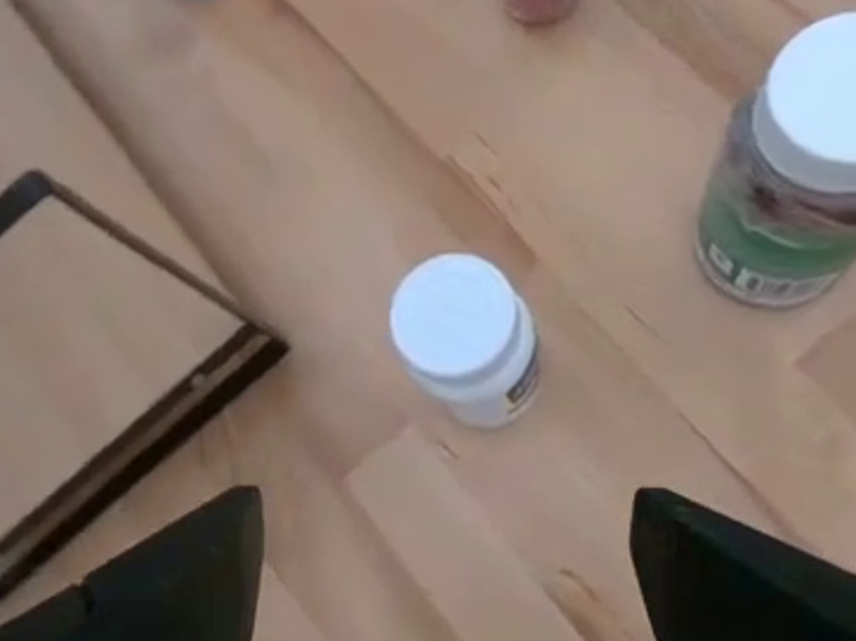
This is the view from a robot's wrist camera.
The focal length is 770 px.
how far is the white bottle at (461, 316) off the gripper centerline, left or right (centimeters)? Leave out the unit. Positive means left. -1.5
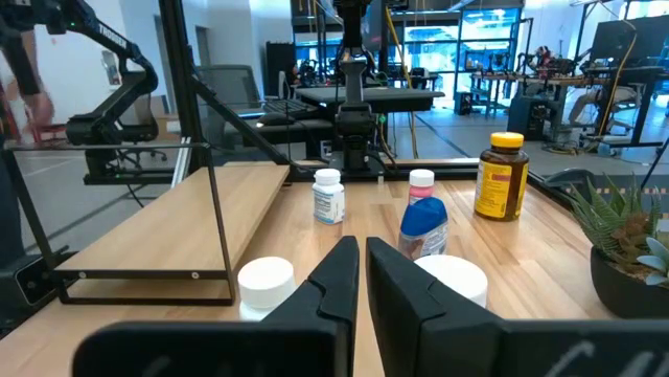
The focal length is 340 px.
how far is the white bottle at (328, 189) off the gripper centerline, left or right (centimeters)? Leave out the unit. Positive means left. 1.6
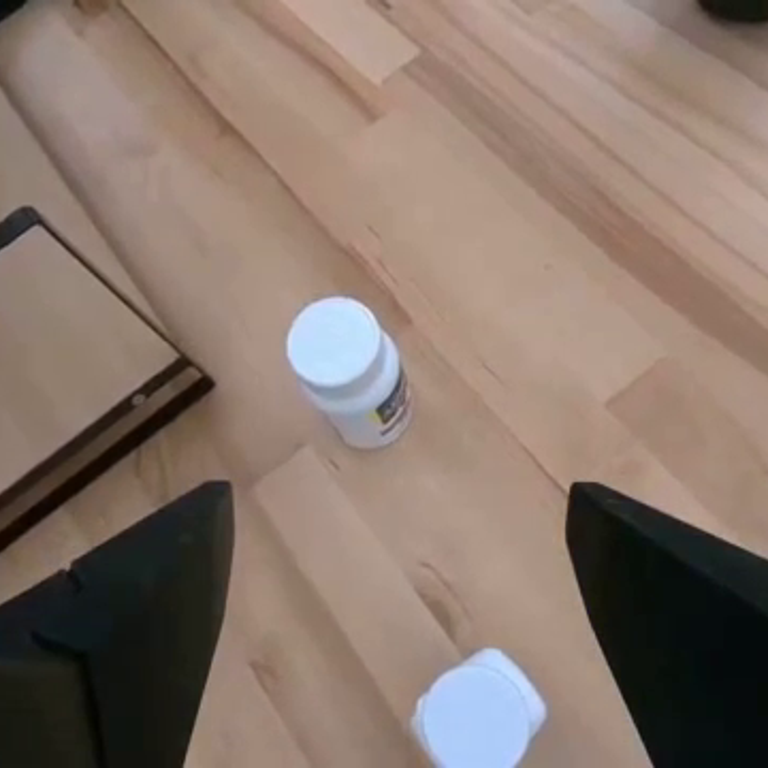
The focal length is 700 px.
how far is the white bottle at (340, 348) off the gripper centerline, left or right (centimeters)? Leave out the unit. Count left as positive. 1.2
